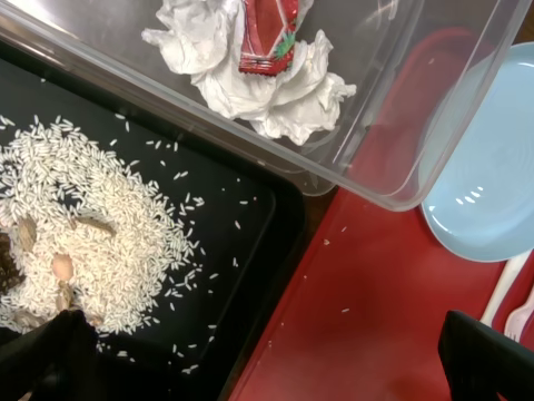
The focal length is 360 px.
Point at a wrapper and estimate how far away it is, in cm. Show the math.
Location: (269, 32)
Edge pixels: (244, 35), (294, 39)
Apparent span = √((294 − 244)² + (39 − 35)²) = 50 px
Physical span ≈ 2.9 cm
Depth = focal length × physical span / apparent span = 360 × 2.9 / 50 = 20.9 cm
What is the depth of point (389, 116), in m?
0.28
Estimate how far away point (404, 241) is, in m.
0.32
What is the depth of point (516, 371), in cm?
6.6
